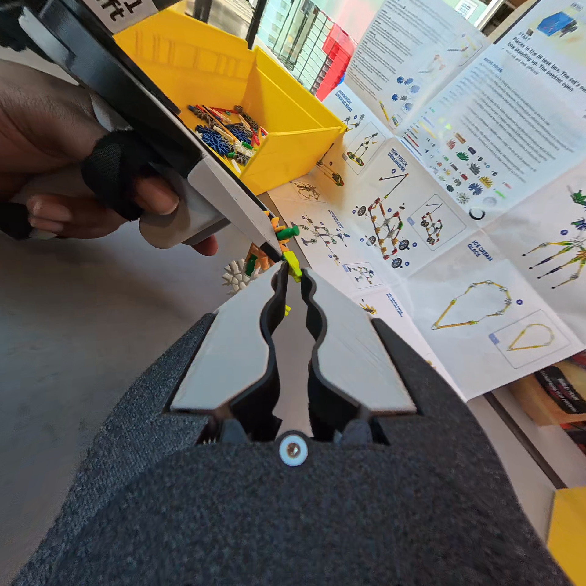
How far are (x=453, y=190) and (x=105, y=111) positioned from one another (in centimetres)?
38.9

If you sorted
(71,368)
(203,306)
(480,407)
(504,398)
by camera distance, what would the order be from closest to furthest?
(71,368) < (203,306) < (480,407) < (504,398)

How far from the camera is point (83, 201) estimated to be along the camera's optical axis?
5.48 inches

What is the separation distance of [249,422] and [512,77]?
48.1 cm

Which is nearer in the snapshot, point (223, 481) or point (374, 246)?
point (223, 481)

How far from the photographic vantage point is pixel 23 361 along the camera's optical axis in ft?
0.444

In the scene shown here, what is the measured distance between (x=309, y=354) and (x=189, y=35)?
427mm

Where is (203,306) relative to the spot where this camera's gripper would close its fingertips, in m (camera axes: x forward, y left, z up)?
(0.058, 0.077, -0.026)

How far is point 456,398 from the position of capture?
6.6cm

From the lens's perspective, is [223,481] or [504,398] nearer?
[223,481]

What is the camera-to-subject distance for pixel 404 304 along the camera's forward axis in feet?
1.274

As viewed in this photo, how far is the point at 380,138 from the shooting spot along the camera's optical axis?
39.3 cm

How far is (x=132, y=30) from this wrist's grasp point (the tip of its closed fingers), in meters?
0.340

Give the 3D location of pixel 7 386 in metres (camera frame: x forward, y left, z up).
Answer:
(0.127, 0.147, -0.049)

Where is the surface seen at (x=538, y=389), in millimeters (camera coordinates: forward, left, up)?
(391, -390, -153)

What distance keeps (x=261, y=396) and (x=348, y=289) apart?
0.285 metres

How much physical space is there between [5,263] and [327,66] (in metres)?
5.468

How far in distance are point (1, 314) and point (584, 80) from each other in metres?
0.602

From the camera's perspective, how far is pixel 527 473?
1.042 feet

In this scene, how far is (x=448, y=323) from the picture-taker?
13.97 inches

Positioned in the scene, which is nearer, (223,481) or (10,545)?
(223,481)

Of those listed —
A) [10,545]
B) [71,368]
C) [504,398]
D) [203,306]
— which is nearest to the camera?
[10,545]

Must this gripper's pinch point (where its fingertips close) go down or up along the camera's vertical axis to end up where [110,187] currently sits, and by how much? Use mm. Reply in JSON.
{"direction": "up", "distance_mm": 35}

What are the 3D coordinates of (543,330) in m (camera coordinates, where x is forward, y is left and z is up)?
(0.307, -0.313, -0.046)

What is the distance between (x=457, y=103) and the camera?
33.4cm

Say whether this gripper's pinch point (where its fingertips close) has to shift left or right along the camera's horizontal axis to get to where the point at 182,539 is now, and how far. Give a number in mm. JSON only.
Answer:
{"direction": "left", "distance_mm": 18}

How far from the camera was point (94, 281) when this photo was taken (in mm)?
177
